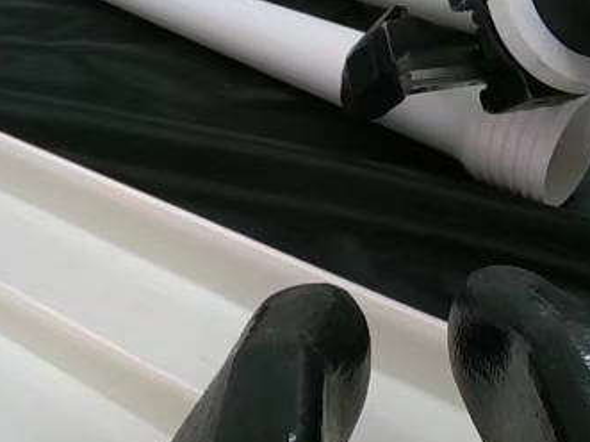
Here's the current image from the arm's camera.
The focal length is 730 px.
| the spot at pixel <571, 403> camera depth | 0.06 meters |
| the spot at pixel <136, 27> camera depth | 0.49 meters |
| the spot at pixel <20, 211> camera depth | 0.26 meters |
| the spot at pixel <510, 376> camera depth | 0.08 meters |
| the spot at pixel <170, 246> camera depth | 0.24 meters |
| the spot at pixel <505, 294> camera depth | 0.08 meters |
